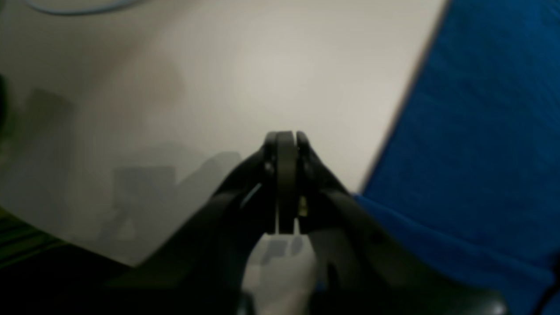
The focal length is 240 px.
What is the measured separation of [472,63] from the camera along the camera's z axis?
7.36 inches

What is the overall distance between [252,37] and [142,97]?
10.8 centimetres

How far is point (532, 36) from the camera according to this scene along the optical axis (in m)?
0.183

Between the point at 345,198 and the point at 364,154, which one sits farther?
the point at 364,154

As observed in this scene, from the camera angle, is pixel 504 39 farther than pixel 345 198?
Yes

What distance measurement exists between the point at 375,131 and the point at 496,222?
4.74 inches

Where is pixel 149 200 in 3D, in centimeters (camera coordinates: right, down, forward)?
(-11.3, 3.7, 20.8)

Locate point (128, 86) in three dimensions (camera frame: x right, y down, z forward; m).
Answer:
(-0.131, -0.062, 0.210)

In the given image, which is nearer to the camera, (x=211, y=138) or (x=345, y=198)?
(x=345, y=198)

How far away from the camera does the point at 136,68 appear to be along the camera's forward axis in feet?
0.687

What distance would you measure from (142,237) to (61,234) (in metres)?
0.076

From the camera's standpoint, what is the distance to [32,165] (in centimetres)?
21.5

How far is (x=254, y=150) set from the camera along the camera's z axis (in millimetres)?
200

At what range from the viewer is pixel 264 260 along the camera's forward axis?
199 mm

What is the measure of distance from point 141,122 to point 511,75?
30.7 centimetres

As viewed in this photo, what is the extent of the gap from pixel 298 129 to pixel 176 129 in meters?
0.104

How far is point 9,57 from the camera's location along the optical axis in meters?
0.214

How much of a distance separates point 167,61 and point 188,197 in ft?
0.387

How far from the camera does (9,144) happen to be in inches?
8.50

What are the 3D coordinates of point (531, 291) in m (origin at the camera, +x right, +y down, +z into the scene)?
(0.202, 0.108, 0.183)

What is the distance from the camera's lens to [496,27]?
0.608ft
